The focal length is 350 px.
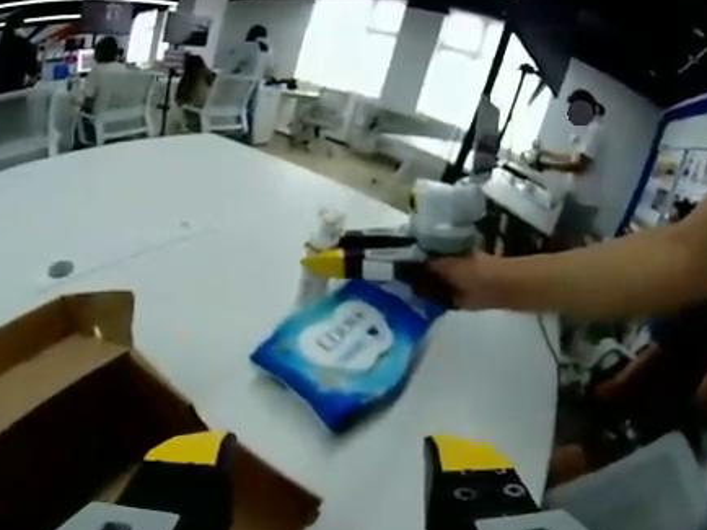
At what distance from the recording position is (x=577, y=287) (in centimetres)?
32.0

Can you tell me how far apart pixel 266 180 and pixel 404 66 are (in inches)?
168.74

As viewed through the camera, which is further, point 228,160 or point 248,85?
point 248,85

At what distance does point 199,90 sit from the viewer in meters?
2.440

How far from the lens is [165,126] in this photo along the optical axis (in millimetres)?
2600

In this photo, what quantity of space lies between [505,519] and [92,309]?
30.7 cm

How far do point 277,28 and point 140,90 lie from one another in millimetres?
3696

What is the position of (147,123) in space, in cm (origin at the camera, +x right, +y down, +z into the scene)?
(-151.8, -108.4, 209.0)

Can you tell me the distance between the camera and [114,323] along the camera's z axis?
0.206 metres

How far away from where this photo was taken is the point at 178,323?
0.333 meters

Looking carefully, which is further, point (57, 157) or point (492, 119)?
point (492, 119)

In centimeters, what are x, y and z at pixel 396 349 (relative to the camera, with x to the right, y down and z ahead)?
(4.5, 8.6, 34.3)

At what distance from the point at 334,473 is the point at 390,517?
6.0 centimetres

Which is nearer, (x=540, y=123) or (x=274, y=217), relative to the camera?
(x=274, y=217)

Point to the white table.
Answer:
[4,256]

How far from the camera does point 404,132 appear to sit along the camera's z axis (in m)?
4.407

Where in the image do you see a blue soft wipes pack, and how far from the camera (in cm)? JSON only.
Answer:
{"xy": [347, 346], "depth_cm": 32.6}

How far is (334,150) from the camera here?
4591 millimetres

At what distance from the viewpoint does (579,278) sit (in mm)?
319

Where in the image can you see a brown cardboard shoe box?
[18, 460]
